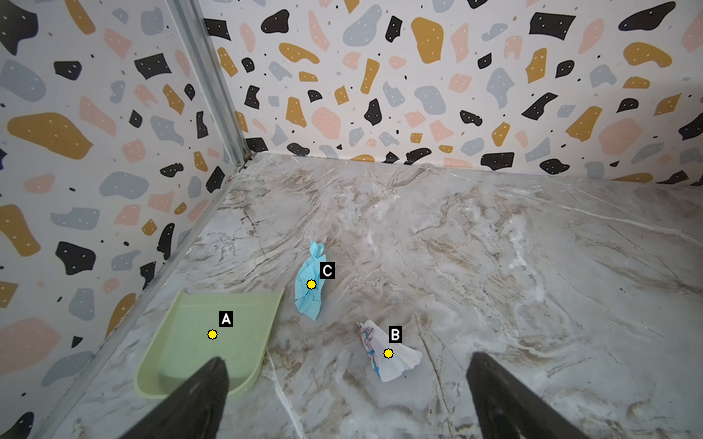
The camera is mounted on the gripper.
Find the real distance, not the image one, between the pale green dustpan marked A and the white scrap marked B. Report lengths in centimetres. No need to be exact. 20 centimetres
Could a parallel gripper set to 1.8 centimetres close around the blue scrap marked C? no
